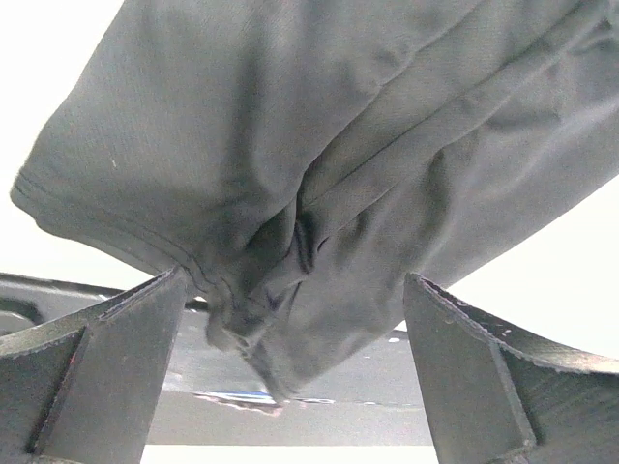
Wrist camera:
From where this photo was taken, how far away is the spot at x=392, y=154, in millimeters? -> 196 millimeters
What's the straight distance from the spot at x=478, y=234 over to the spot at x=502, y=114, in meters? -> 0.073 meters
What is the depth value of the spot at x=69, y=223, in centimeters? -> 17.9 centimeters
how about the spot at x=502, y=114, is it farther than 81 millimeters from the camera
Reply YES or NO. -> YES
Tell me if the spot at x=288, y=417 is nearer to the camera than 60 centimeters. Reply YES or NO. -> YES
